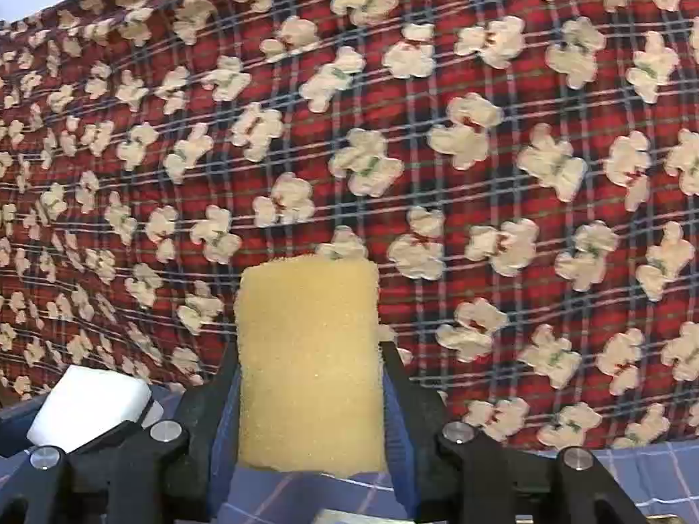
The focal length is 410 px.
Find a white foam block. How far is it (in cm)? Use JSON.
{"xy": [88, 403], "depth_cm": 17.2}
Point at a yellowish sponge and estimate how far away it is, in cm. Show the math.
Location: (311, 412)
Edge pixels: (241, 368), (380, 364)
Size in the image = sqrt((380 - 241)^2 + (368 - 364)^2) = 139 px
Real size: about 3.7 cm
Depth = focal length * real size / size in the image = 410 * 3.7 / 139 = 10.9 cm
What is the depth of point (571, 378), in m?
0.38
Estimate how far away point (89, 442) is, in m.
0.14
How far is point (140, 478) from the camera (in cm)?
6.2
